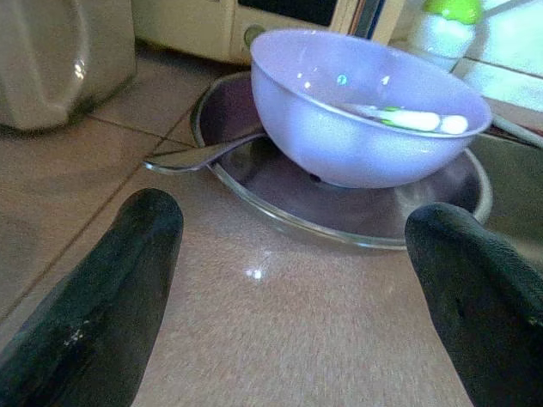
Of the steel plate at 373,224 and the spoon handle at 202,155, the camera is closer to the spoon handle.
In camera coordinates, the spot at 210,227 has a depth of 18 cm.
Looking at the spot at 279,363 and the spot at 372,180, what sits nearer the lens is the spot at 279,363.
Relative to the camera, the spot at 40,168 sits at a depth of 19 cm.
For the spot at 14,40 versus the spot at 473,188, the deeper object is the spot at 473,188.
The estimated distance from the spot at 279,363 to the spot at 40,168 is 16 cm.
